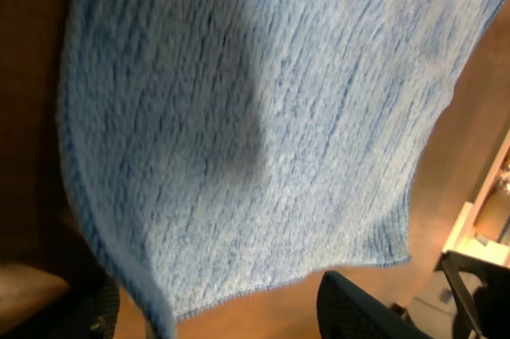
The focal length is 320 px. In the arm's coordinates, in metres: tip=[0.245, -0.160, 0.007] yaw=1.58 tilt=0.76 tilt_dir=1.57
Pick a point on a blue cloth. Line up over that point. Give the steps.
Blue cloth: pixel (252, 107)
Spot straight below the gripper: (169, 252)
Gap right in the image ≈ 0.038 m
Gap up in the image ≈ 0.044 m
Image right, in the arm's axes = (cos(yaw), sin(yaw)) = (cos(1.58), sin(1.58)) = (-0.009, 1.000)
Image up, in the arm's axes = (-sin(yaw), cos(yaw)) = (-1.000, -0.009)
Move = gap right × image right + gap up × image up = 0.038 × (-0.009, 1.000) + 0.044 × (-1.000, -0.009) = (-0.044, 0.038) m
New position = tip + move = (0.245, -0.160) + (-0.044, 0.038) = (0.201, -0.122) m
Length of the move = √((-0.044)² + 0.038²) = 0.058 m
Already lined up (within 0.02 m)? 0.058 ≥ 0.02, so no
